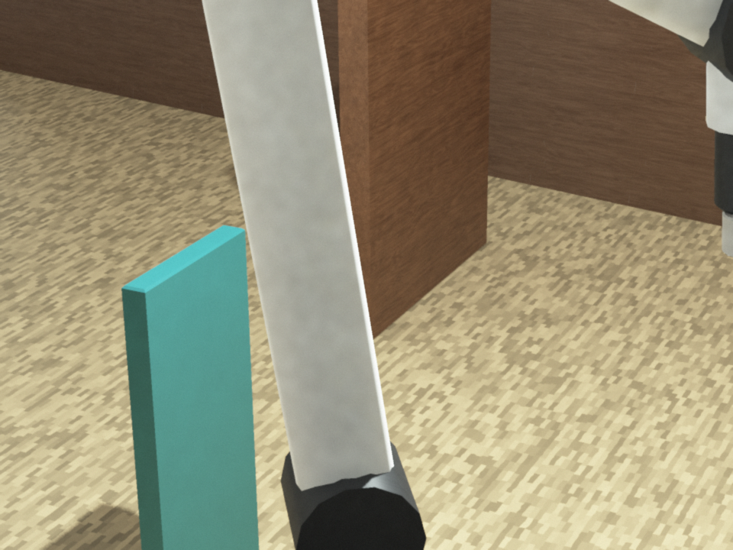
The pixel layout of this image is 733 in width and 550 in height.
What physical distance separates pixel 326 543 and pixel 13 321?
3.08m

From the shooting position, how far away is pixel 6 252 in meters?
4.43

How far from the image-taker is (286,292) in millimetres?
976

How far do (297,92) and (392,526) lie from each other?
29.7 centimetres

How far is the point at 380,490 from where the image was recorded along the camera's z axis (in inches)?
40.09

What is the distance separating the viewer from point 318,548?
3.370 feet

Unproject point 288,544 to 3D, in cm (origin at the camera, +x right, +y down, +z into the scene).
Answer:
(-14.9, 51.4, 299.6)

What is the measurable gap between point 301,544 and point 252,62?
0.32m

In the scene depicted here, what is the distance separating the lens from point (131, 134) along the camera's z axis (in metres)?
5.46

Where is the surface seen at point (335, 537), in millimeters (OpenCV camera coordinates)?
(-20, 171, 1026)

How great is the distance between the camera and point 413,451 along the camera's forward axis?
3.33m

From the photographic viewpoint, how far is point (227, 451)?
2.72 meters

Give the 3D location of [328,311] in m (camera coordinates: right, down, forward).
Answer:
(-0.024, 0.023, 0.980)

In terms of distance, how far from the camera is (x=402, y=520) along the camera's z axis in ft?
3.38

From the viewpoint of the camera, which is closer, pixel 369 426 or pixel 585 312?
pixel 369 426

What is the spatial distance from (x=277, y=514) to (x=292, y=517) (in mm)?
2073

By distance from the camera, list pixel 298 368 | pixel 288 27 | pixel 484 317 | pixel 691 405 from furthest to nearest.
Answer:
1. pixel 484 317
2. pixel 691 405
3. pixel 298 368
4. pixel 288 27

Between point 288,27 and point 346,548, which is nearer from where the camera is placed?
point 288,27

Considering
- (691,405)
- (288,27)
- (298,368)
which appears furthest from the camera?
(691,405)

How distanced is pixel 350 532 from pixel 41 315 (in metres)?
3.10

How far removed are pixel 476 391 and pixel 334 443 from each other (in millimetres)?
2589

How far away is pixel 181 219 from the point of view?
15.284 feet
